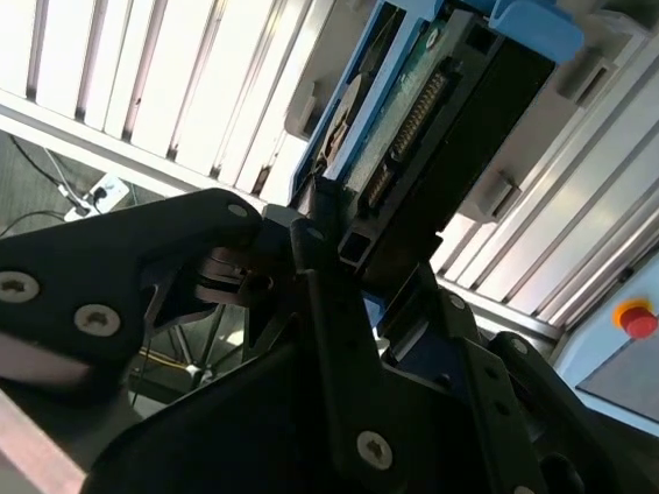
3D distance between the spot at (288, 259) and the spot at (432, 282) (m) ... 0.041
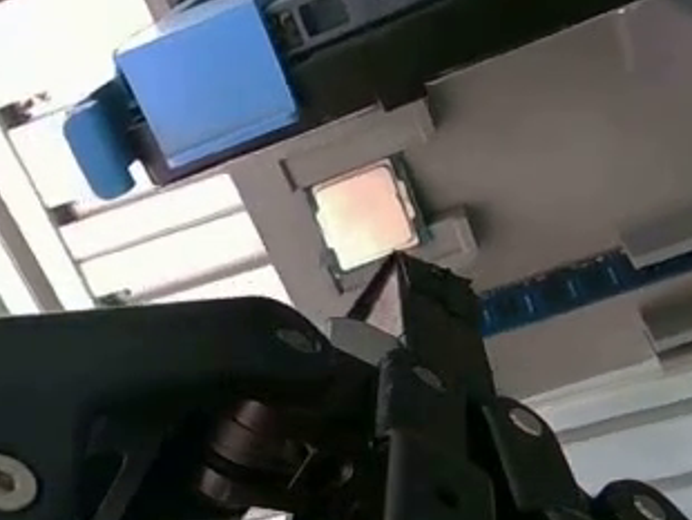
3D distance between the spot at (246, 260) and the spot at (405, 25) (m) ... 0.201
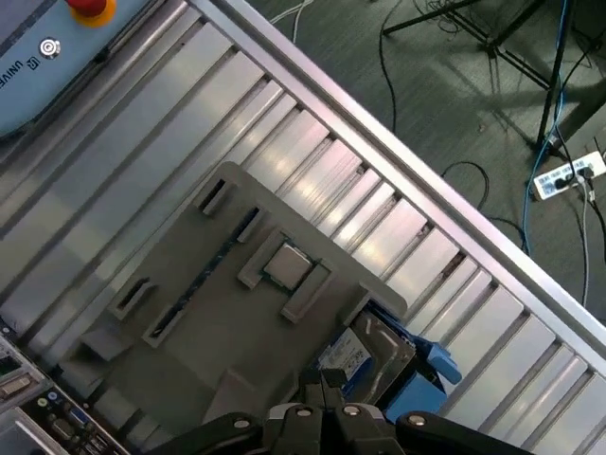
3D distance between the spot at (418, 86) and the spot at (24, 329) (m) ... 1.187
